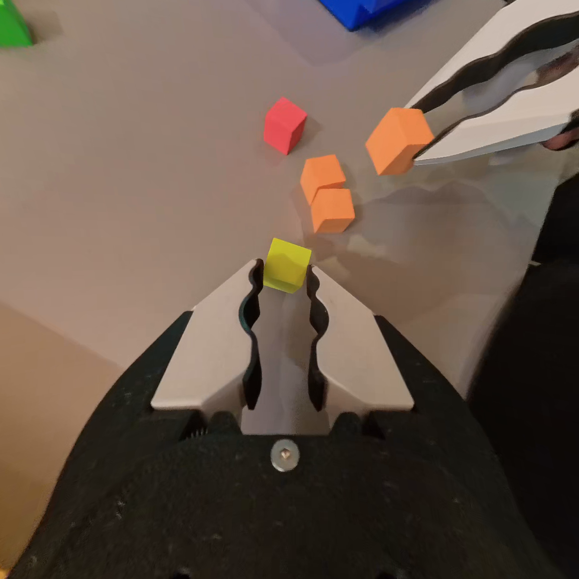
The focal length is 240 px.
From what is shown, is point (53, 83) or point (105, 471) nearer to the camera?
point (105, 471)

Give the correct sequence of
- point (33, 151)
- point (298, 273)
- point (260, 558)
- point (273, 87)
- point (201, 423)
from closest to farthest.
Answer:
1. point (260, 558)
2. point (201, 423)
3. point (298, 273)
4. point (33, 151)
5. point (273, 87)

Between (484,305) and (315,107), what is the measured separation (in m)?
0.24

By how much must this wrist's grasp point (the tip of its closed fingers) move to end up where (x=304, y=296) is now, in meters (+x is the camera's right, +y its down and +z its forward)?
(0.012, 0.020, 0.039)

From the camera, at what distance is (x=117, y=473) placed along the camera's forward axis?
0.05m

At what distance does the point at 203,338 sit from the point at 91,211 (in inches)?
6.43

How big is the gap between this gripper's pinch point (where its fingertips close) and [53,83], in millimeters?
240

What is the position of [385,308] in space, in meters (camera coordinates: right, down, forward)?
(0.080, 0.016, 0.203)

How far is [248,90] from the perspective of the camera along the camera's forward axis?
22.4cm

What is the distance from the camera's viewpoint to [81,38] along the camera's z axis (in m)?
0.20

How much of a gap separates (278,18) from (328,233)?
239mm

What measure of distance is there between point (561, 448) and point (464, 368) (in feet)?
0.22

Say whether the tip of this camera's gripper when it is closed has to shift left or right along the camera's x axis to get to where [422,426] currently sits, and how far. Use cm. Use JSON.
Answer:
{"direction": "right", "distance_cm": 3.2}

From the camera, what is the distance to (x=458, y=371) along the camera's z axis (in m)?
0.20

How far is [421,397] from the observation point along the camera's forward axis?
66mm

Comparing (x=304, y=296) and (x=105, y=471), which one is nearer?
(x=105, y=471)

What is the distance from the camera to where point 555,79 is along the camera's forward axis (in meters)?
0.12

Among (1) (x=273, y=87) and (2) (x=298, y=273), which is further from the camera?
(1) (x=273, y=87)

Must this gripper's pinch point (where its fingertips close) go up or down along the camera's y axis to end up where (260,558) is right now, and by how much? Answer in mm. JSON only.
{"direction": "down", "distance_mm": 57}

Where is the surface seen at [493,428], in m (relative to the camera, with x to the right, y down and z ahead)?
(0.147, 0.100, 0.175)

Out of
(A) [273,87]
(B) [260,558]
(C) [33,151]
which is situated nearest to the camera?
(B) [260,558]

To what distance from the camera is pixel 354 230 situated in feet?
0.70

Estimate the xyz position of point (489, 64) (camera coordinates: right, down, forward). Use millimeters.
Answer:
(108, -121, 131)

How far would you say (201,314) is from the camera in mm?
94

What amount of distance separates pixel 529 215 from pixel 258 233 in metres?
0.29

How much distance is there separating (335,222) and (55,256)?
0.20m

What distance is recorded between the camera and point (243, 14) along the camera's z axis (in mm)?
242
